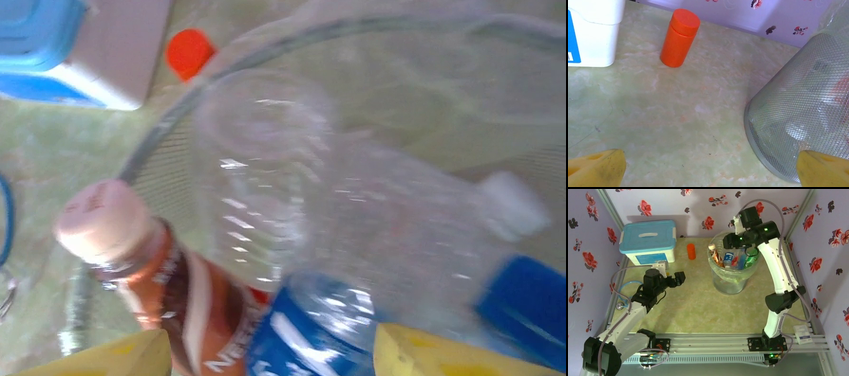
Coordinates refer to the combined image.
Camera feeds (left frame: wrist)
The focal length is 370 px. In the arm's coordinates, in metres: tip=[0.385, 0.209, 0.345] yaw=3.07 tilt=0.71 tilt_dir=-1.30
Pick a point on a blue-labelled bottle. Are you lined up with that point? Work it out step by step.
Blue-labelled bottle: pixel (311, 360)
Spot straight below the gripper: (311, 322)
Error right in the image ~ -0.001 m
Error up in the image ~ -0.015 m
Image right, in the arm's axes = (cos(yaw), sin(yaw)) = (cos(3.07), sin(3.07)) = (-0.997, 0.072)
Image up, in the arm's axes = (-sin(yaw), cos(yaw)) = (-0.072, -0.997)
Move = error right * image right + error up * image up = -0.001 * (-0.997, 0.072) + (-0.015) * (-0.072, -0.997) = (0.002, 0.015) m
Target = tip + move = (0.385, 0.209) + (0.002, 0.015) = (0.387, 0.224) m
Length of the move = sqrt(0.002**2 + 0.015**2) = 0.015 m
Lined up (within 0.02 m)? 0.015 < 0.02, so yes
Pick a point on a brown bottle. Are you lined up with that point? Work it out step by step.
Brown bottle: pixel (177, 294)
Spot straight below the gripper: (311, 322)
Error right in the image ~ -0.058 m
Error up in the image ~ 0.012 m
Image right, in the arm's axes = (cos(yaw), sin(yaw)) = (cos(3.07), sin(3.07)) = (-0.997, 0.072)
Image up, in the arm's axes = (-sin(yaw), cos(yaw)) = (-0.072, -0.997)
Move = error right * image right + error up * image up = -0.058 * (-0.997, 0.072) + 0.012 * (-0.072, -0.997) = (0.057, -0.016) m
Target = tip + move = (0.385, 0.209) + (0.057, -0.016) = (0.442, 0.193) m
Length of the move = sqrt(0.057**2 + (-0.016)**2) = 0.059 m
Lined up (within 0.02 m)? 0.059 >= 0.02, so no
